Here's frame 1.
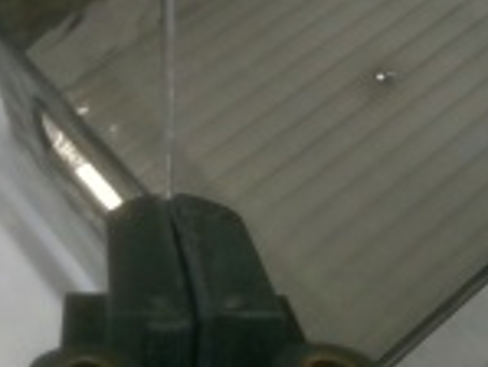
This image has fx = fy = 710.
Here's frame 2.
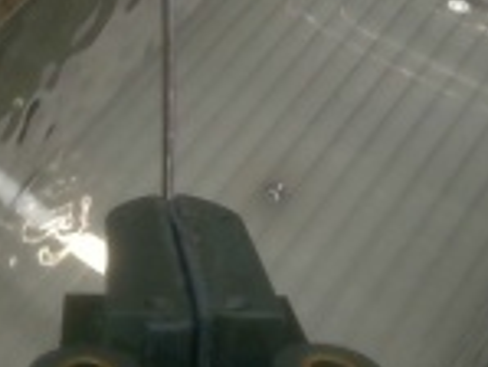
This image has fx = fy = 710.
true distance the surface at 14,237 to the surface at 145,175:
5.3 cm
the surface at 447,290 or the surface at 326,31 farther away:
The surface at 326,31
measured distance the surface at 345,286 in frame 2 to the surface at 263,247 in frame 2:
2.9 cm
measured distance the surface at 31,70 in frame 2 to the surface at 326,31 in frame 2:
12.6 cm
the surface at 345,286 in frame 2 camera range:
24.5 cm
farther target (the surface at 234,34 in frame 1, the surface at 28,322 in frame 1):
The surface at 234,34 in frame 1
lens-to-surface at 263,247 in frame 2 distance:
24.9 cm
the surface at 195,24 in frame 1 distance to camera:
29.4 cm
